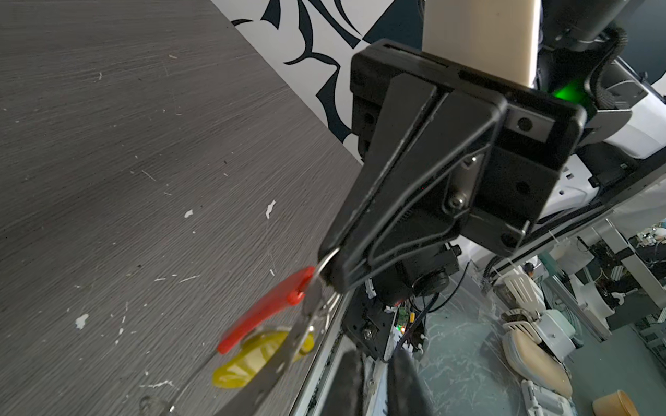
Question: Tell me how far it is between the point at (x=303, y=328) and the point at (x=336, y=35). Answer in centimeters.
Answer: Around 69.3 cm.

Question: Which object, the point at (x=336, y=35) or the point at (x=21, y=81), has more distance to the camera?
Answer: The point at (x=336, y=35).

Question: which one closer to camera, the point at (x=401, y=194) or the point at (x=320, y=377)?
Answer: The point at (x=401, y=194).

